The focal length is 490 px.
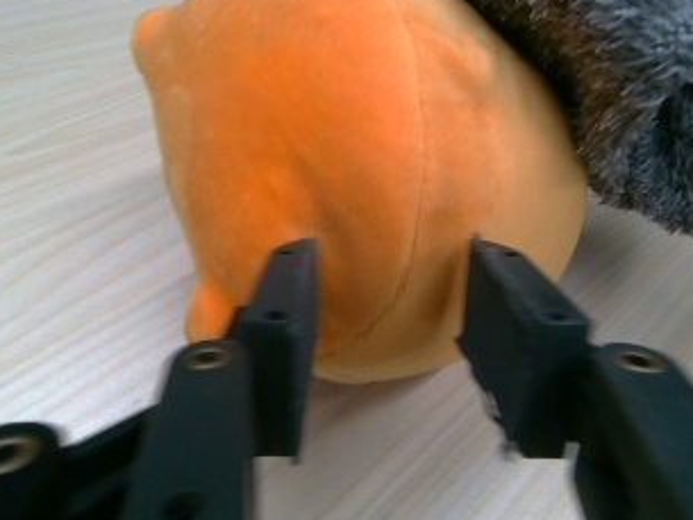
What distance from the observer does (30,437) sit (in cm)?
5.9

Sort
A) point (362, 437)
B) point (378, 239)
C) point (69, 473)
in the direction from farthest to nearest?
point (362, 437), point (378, 239), point (69, 473)

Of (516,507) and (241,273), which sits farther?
(516,507)

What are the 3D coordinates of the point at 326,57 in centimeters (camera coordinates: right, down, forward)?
(-0.5, -4.7, 11.3)

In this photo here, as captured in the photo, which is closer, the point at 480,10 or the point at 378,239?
the point at 378,239

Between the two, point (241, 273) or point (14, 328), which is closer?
point (241, 273)

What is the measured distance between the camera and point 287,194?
10.0 centimetres

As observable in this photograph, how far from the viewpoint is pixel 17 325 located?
0.166m

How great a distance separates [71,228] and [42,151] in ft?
0.174

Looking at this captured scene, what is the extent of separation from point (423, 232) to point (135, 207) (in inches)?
5.59

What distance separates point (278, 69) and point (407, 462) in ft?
0.391

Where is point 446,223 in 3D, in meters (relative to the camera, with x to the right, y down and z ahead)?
(0.021, -0.008, 0.103)

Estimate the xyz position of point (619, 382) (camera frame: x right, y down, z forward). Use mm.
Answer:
(36, 16, 65)

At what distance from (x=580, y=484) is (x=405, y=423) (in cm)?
9.1

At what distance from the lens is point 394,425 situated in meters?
0.159

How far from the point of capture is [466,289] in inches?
4.02

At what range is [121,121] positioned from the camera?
0.240 metres

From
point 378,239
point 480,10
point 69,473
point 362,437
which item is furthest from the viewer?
point 362,437

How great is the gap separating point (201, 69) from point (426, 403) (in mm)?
122

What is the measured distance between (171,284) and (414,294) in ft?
0.371

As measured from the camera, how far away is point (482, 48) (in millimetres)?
120

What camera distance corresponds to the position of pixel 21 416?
0.148 meters

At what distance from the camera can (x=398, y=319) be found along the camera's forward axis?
0.106 meters
